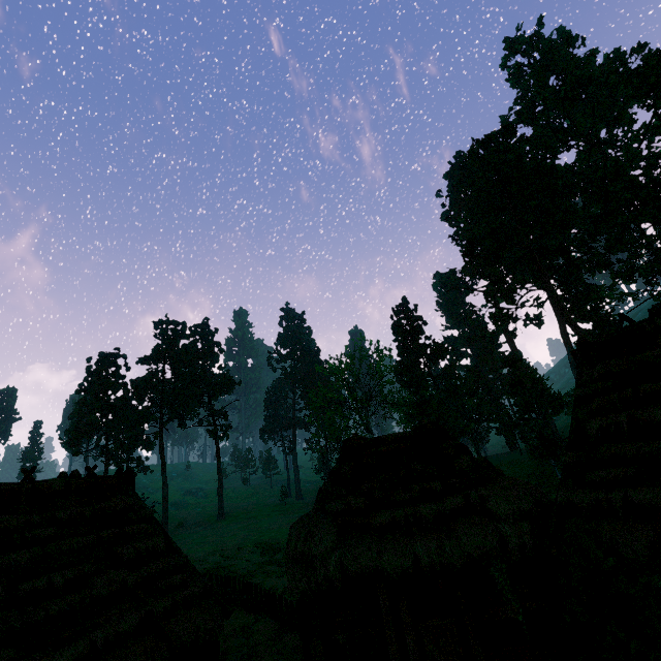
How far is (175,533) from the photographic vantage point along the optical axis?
51.2 metres

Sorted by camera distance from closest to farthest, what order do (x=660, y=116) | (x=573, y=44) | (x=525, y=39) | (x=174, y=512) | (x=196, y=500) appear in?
(x=660, y=116), (x=573, y=44), (x=525, y=39), (x=174, y=512), (x=196, y=500)

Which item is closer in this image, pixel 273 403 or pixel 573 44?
pixel 573 44

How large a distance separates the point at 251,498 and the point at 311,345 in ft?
116

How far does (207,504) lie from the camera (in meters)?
70.4

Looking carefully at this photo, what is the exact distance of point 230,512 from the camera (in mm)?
59031

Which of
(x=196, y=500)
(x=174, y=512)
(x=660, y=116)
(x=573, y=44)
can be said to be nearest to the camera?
(x=660, y=116)

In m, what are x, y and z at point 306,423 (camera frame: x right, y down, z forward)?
(-5.05, 19.46, 68.81)

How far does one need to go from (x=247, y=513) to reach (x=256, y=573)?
39098 millimetres

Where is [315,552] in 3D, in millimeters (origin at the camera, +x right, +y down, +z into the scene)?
(-366, 5410, 8070)

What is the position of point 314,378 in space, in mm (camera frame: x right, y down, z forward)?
(-3315, 9945, 68438)

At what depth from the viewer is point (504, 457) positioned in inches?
1971

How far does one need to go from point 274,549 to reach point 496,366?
5287 cm

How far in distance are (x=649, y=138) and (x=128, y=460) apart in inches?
3370

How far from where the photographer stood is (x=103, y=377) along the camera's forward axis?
52531 millimetres

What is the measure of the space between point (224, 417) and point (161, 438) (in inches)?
396

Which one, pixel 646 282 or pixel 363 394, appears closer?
pixel 646 282

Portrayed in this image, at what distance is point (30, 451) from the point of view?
7731cm

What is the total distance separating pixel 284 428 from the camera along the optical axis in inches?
2753

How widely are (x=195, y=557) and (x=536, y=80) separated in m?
74.6

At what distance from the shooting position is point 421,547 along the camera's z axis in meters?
7.70

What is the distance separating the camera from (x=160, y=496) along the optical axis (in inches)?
3078

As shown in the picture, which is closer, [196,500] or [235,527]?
[235,527]
